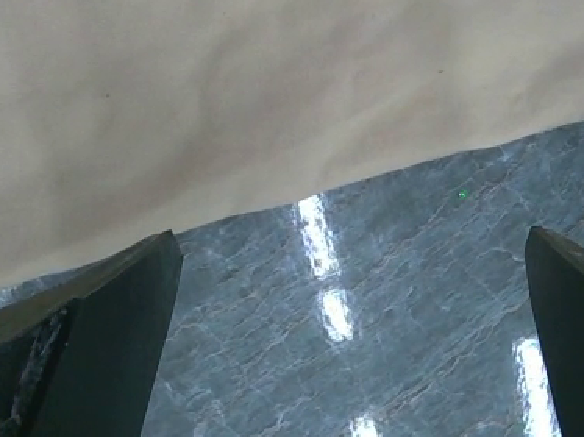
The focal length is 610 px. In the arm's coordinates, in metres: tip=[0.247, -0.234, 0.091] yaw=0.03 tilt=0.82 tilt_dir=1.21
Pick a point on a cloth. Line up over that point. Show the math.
Cloth: at (149, 13)
Where the gripper would land: (268, 193)
Offset right in the picture ~ -0.039 m
Offset up in the picture ~ 0.062 m
Picture right, in the arm's axes = (cos(yaw), sin(yaw)) = (cos(0.03), sin(0.03)) = (1.000, 0.030)
Picture up, in the arm's axes = (-sin(yaw), cos(yaw)) = (-0.030, 1.000)
Move = offset right * picture right + offset up * picture up = -0.039 * (1.000, 0.030) + 0.062 * (-0.030, 1.000) = (-0.041, 0.061) m
Target = tip + move = (0.247, -0.234) + (-0.041, 0.061) = (0.206, -0.173) m
Distance to move = sqrt((-0.041)**2 + 0.061**2) = 0.073 m
Lined up before the move (within 0.02 m)? 0.073 >= 0.02, so no
